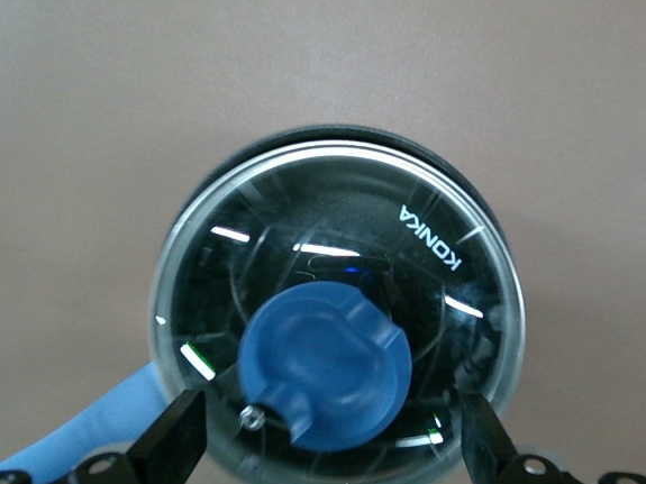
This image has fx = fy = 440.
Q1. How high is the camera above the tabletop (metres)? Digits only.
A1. 0.283

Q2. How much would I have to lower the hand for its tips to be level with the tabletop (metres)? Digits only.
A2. 0.128

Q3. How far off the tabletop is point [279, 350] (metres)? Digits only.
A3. 0.127

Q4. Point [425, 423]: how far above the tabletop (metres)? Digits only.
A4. 0.107

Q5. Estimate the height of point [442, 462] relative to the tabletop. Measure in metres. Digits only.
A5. 0.108

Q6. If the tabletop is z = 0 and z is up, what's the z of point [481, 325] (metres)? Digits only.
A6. 0.104

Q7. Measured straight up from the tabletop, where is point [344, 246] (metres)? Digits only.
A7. 0.099

